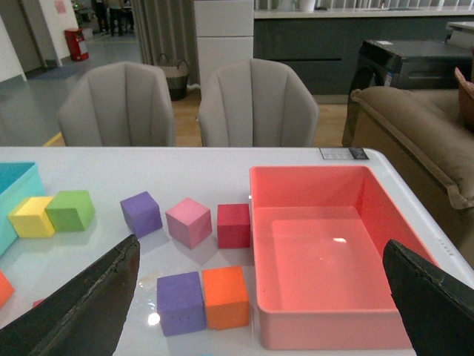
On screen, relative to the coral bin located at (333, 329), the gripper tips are higher.
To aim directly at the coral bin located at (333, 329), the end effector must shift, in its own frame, down.
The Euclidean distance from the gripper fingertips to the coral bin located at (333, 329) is 33.4 centimeters.
